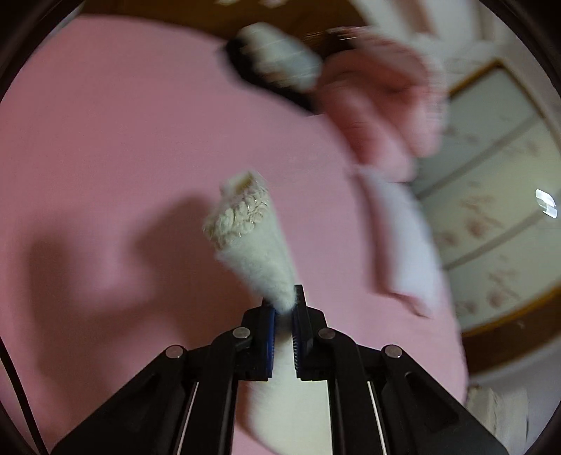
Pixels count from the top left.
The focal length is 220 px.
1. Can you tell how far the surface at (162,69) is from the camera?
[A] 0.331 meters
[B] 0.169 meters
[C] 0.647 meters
A
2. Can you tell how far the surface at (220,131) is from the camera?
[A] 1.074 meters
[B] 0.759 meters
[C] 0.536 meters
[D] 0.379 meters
D
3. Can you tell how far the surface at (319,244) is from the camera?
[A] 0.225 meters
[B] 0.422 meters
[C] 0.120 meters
B
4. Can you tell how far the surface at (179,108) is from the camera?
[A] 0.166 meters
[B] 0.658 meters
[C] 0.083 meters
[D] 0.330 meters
D
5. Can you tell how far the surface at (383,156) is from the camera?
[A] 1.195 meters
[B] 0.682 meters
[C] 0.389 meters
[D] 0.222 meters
B
